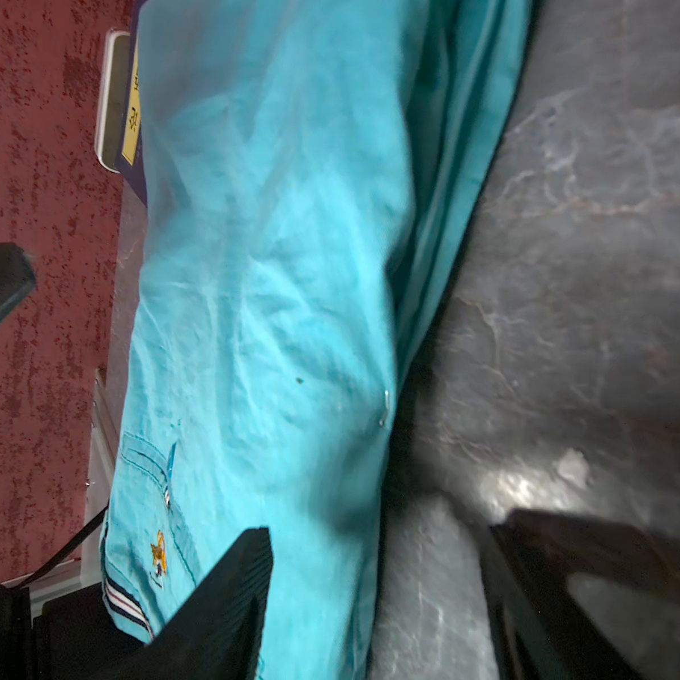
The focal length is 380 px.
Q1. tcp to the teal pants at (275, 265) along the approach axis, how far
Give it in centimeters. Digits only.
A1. 5.4

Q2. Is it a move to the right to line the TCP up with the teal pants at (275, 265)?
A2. nope

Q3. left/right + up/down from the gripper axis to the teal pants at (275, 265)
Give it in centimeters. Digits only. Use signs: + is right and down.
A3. -3.1, -5.3

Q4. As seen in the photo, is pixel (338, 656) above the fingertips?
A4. nope

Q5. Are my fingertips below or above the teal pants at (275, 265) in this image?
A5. below

